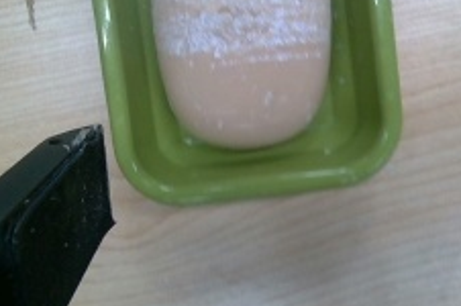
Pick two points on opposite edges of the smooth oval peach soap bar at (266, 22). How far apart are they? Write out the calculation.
Physical span ≈ 5.7 cm
Edges: (154, 22), (331, 22)
Span in pixels = 331 - 154 = 177 px
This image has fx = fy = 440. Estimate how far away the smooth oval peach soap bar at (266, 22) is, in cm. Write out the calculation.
Distance from the camera = focal length · physical span / span in pixels = 440 · 5.7 / 177 = 14.2 cm
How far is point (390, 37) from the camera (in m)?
0.136
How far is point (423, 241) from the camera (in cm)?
17.9
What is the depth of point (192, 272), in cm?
18.3
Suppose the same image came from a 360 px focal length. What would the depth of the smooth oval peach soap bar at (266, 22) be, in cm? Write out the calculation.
Distance from the camera = focal length · physical span / span in pixels = 360 · 5.7 / 177 = 11.6 cm
